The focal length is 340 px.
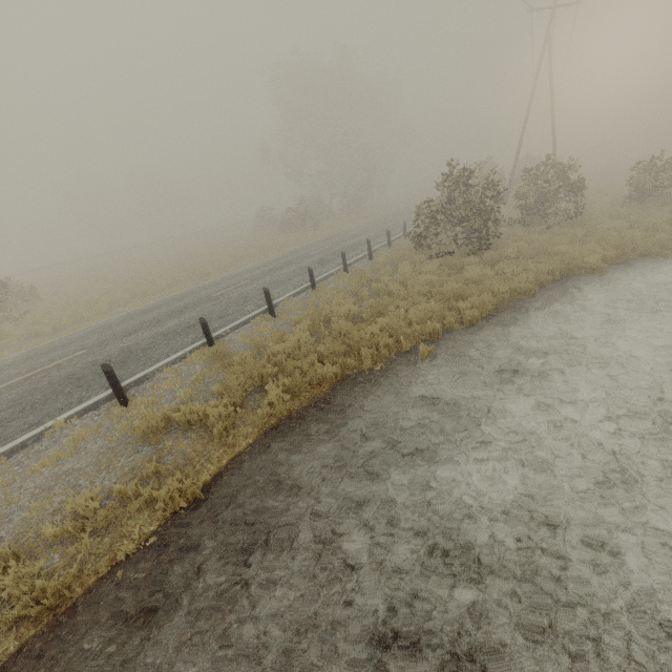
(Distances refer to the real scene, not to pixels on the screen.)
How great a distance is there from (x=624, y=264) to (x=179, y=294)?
17935mm

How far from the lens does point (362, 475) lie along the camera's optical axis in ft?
16.4

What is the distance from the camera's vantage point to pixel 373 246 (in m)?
19.6

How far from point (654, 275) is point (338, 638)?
41.2 feet

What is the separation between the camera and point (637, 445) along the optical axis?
15.7ft

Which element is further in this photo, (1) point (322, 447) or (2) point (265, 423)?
(2) point (265, 423)

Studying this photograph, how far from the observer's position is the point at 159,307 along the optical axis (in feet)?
47.4

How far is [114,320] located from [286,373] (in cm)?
1005

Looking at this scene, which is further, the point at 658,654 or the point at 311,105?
the point at 311,105

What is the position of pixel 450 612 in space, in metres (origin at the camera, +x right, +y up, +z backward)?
(1.14, -2.75, -3.34)

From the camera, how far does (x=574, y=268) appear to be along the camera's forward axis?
1110 cm

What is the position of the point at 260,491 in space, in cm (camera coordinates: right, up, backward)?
(-112, -232, -501)

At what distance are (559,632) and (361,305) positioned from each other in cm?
904

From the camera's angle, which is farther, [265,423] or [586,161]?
[586,161]

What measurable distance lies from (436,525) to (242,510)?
8.67 ft

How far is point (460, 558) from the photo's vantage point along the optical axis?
3783 mm

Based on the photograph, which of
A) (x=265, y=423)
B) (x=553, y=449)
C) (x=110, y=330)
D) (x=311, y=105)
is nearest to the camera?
(x=553, y=449)

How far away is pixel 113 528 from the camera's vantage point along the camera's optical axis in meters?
4.68

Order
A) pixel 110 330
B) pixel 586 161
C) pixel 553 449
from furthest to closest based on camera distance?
pixel 586 161
pixel 110 330
pixel 553 449

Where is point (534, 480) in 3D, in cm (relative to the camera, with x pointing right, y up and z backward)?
(268, -195, -453)

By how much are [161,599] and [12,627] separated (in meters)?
1.62

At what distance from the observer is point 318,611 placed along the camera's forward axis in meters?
3.50
